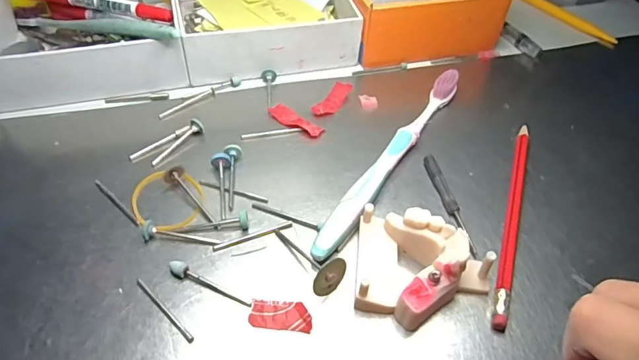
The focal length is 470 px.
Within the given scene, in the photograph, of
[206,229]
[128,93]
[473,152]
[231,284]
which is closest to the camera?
[231,284]

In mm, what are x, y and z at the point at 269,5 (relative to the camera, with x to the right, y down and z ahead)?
(-40, -141, 376)

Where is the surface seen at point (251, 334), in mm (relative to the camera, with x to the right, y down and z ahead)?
(-32, 71, 215)

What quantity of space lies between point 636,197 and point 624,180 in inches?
0.54

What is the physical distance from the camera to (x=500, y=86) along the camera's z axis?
361mm

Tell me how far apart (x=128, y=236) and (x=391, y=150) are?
15.9 cm

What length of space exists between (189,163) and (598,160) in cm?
26.2

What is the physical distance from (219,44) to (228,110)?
46 millimetres

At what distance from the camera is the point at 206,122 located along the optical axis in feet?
1.04

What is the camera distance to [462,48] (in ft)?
1.26

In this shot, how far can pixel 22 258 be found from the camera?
241 millimetres

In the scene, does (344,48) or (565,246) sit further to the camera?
(344,48)

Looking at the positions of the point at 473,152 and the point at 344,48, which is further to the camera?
the point at 344,48

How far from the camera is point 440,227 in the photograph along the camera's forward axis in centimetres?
23.0

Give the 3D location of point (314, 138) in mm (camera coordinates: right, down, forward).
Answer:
(-3, -27, 306)

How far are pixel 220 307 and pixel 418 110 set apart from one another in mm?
191

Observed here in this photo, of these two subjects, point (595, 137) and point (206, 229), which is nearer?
point (206, 229)

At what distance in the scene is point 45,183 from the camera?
0.28 m

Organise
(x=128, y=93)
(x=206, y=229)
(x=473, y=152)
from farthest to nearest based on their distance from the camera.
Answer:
1. (x=128, y=93)
2. (x=473, y=152)
3. (x=206, y=229)

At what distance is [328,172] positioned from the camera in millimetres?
286

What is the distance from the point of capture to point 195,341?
21.2 cm

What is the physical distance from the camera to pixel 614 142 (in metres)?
0.32

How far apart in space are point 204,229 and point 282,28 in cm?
15.8
